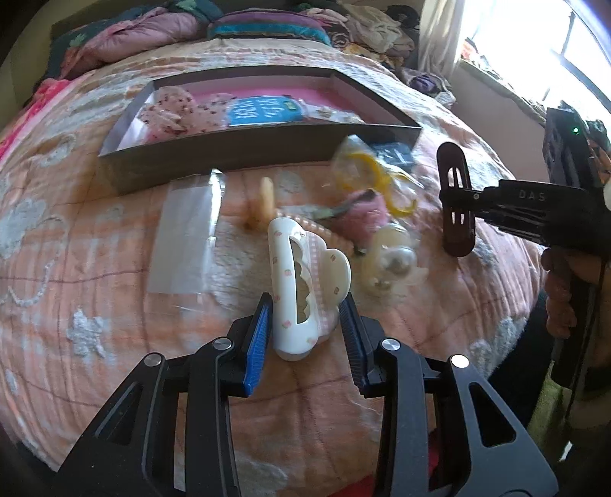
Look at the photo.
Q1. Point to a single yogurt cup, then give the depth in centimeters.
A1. I can't find the single yogurt cup in this picture.

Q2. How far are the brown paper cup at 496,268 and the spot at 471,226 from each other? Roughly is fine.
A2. I can't see the brown paper cup here.

Q3. Are the camera and the spot at 372,312 less than 10 cm apart? (yes/no)
A3. no

Q4. depth from camera for the blue card
Roughly is fine.
A4. approx. 24 cm

